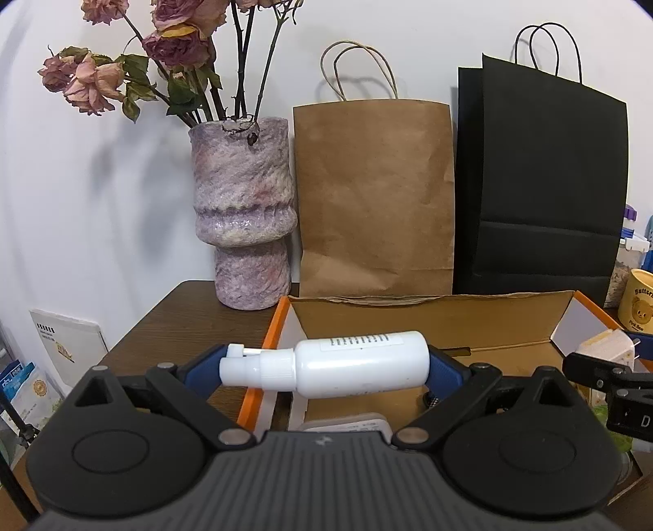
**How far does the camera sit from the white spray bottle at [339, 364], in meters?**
Close to 0.124m.

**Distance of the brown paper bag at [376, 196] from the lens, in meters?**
Around 0.356m.

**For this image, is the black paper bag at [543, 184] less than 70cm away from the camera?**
yes

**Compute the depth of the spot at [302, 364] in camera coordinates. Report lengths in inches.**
The camera is 4.9in from the spot at [302, 364].

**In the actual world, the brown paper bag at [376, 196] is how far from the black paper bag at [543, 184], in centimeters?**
Straight line: 20.9cm.

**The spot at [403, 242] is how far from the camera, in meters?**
It's roughly 0.365m from the lens.

